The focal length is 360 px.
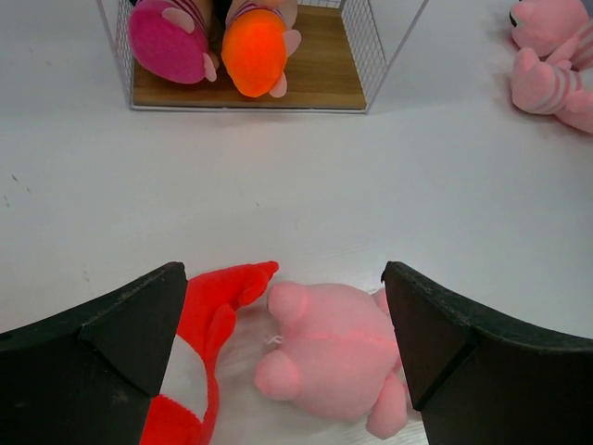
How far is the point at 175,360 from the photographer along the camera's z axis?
0.816 feet

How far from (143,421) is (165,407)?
12.9 cm

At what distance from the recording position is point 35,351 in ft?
0.213

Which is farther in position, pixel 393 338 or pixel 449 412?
pixel 393 338

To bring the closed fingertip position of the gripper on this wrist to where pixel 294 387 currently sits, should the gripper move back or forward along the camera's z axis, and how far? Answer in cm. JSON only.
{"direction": "forward", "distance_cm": 12.3}

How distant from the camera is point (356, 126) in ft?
1.564

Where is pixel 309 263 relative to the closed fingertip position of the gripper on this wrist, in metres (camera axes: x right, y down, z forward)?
(0.017, 0.022, 0.237)

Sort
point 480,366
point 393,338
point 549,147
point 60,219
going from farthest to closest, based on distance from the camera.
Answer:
point 549,147 > point 60,219 > point 393,338 > point 480,366

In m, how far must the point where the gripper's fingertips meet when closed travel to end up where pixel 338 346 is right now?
0.155

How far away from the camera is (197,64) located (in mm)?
378

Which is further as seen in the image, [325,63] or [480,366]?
[325,63]

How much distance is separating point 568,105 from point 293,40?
16.56 inches

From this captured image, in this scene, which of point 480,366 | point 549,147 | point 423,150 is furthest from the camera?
point 549,147

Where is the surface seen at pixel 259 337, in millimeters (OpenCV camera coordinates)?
(-37, 105, 345)

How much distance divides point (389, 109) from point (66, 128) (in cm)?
39.9

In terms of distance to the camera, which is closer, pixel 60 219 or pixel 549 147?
pixel 60 219

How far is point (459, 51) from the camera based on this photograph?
0.587 metres

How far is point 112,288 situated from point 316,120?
0.307m

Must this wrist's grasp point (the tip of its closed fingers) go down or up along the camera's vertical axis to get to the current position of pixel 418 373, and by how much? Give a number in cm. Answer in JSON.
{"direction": "down", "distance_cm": 2.8}

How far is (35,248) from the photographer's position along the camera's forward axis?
0.336 meters

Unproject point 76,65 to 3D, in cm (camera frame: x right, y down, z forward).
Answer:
(-26.5, -19.3, 42.7)

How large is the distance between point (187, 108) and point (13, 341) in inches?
15.89

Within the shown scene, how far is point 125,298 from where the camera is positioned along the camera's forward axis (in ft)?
0.332

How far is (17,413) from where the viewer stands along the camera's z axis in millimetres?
63

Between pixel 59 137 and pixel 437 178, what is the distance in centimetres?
44.6

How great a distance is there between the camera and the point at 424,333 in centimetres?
10.4

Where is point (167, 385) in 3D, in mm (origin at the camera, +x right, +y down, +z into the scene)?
(-85, 101, 231)
